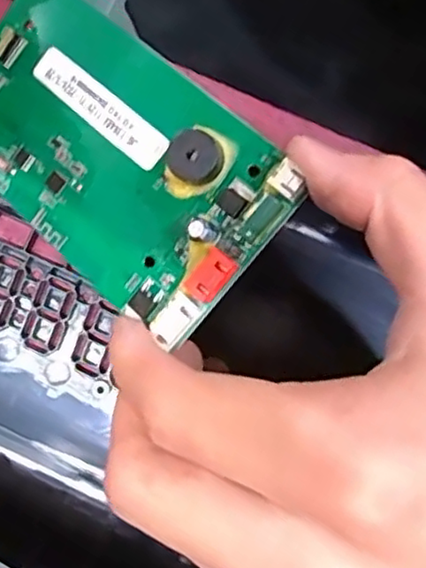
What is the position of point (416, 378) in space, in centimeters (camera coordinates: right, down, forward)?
(3.6, 1.7, 12.3)

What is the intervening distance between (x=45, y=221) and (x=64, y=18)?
0.060 m

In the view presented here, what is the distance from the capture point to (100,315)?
0.221 metres

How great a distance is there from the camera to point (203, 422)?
0.128 meters

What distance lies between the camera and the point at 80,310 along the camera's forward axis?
22.2 cm

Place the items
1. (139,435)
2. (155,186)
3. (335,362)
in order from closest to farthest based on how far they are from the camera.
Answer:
1. (139,435)
2. (155,186)
3. (335,362)

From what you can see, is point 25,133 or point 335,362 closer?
point 25,133

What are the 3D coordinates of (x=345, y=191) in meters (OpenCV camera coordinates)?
(0.030, -0.021, 0.151)

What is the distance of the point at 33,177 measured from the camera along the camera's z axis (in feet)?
0.613

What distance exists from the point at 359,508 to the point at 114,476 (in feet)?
0.196

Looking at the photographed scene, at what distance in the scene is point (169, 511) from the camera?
5.39 inches

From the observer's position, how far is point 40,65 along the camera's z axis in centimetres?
18.7

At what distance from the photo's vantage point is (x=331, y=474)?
0.111 metres

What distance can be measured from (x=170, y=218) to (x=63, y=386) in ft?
0.257

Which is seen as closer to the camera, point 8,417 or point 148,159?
point 148,159

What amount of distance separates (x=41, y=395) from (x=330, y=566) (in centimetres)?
13.2

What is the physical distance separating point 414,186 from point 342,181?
0.051ft

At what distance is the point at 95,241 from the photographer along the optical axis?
182 millimetres

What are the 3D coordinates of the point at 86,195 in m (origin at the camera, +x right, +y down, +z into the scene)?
(-0.036, -0.025, 0.183)

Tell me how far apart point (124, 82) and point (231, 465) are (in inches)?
4.39

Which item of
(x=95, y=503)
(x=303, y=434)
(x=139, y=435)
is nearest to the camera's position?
(x=303, y=434)

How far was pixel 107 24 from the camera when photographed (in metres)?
0.185

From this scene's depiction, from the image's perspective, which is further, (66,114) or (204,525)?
(66,114)
